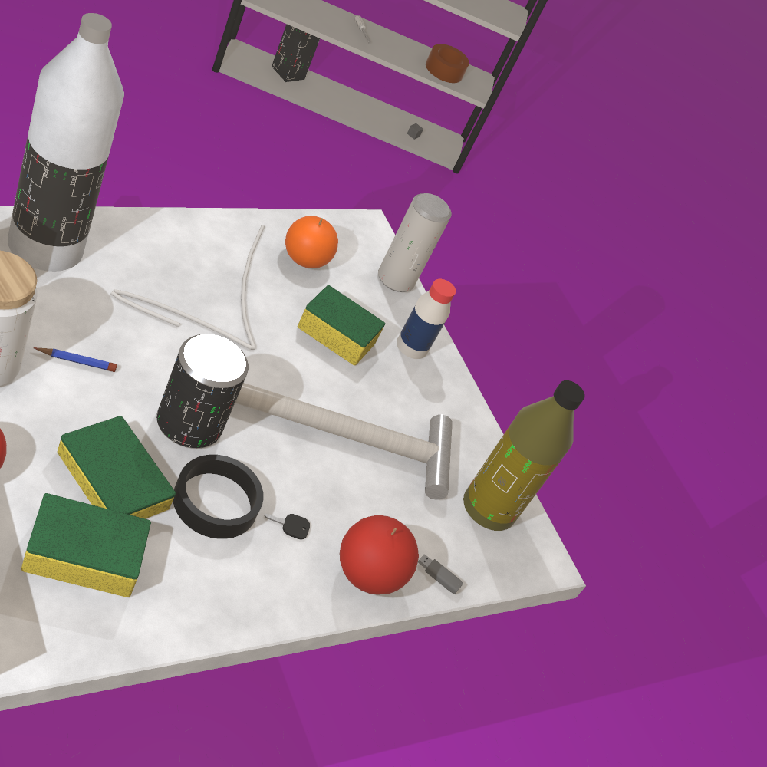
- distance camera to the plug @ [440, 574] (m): 1.3
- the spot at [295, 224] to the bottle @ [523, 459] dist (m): 0.5
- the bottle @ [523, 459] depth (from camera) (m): 1.3
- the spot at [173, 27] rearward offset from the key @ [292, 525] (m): 2.2
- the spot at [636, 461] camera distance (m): 3.0
